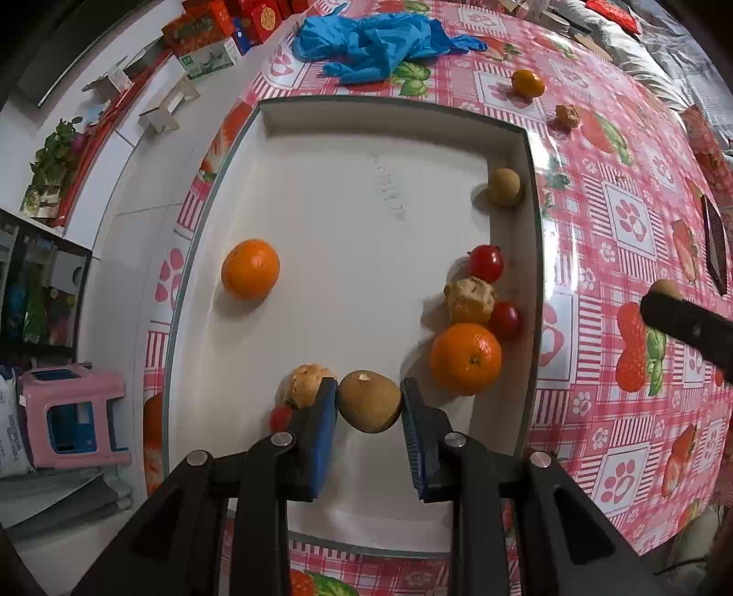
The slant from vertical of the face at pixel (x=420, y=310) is 90°.
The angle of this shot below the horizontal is 78°.
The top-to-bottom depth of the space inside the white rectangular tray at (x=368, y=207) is 2.7 cm.
